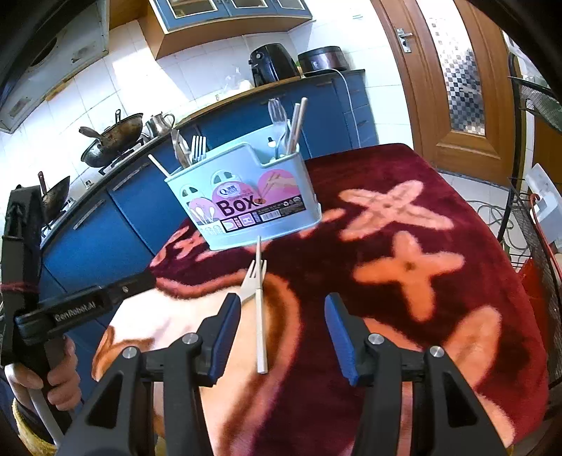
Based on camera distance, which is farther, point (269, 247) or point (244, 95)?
point (244, 95)

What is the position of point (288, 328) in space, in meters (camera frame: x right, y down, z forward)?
(0.006, 0.075, 0.181)

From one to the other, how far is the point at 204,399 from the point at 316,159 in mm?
513

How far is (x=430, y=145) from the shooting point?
111.5 cm

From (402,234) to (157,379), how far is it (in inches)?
9.65

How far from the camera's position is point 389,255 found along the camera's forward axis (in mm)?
196

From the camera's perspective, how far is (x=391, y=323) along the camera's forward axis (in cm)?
14.5

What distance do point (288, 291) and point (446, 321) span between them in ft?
0.496

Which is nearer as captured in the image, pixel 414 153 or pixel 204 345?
pixel 204 345

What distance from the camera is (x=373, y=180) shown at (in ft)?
1.085

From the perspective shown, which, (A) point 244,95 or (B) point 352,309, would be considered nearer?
(B) point 352,309

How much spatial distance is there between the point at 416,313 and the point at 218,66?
1532 mm

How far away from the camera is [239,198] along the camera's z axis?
272 millimetres

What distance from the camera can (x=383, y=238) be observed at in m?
0.219

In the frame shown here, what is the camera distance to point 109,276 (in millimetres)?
577

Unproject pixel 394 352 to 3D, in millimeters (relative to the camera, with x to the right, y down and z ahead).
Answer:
(42, 41, 65)

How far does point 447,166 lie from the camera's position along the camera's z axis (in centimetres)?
109.9

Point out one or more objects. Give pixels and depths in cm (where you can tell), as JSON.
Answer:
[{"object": "light blue utensil caddy", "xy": [246, 196], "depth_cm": 27.1}, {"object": "long pale chopstick", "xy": [261, 326], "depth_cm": 18.7}, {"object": "cream fork", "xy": [251, 280], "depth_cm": 24.4}, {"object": "red flowered tablecloth", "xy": [404, 267], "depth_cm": 17.8}, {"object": "wooden door", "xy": [467, 88]}, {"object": "wire rack", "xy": [537, 246]}]
